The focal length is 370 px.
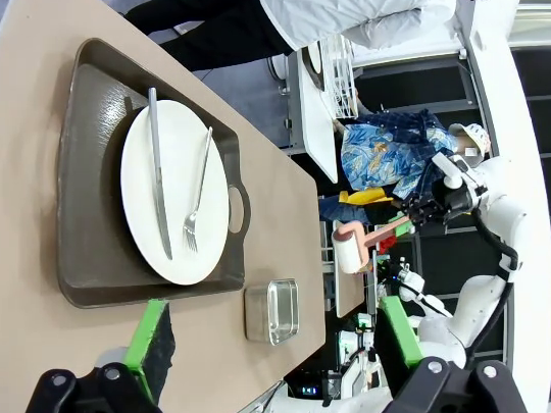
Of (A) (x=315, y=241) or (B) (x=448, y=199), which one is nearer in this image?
(B) (x=448, y=199)

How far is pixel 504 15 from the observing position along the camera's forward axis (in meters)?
3.565

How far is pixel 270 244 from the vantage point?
2.803ft

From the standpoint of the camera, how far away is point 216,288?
22.33 inches

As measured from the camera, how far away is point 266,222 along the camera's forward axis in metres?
0.841

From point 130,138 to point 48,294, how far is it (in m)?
0.200

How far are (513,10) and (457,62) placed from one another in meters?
1.255

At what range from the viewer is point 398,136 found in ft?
6.497

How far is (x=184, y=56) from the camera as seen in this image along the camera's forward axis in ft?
3.882

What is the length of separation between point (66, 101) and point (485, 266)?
191.22 inches

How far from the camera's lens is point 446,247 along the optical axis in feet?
14.436

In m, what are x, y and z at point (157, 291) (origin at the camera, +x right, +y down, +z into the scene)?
(-0.147, 0.106, 0.441)

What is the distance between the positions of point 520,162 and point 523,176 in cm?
17.9

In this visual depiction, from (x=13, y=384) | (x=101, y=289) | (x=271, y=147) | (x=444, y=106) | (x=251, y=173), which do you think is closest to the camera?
(x=13, y=384)

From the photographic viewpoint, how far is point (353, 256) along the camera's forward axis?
720mm

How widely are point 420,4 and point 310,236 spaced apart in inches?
31.89

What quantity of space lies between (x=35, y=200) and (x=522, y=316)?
4715 mm

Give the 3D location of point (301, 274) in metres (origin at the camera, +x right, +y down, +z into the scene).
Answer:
(0.075, 0.195, 1.046)

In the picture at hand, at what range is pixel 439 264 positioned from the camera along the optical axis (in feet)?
14.481

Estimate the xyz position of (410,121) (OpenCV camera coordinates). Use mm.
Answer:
(776, -484, 1997)

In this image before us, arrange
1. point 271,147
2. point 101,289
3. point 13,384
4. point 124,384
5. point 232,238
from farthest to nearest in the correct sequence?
point 271,147
point 232,238
point 101,289
point 13,384
point 124,384

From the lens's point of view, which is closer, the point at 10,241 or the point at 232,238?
the point at 10,241

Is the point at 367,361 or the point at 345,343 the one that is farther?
the point at 367,361
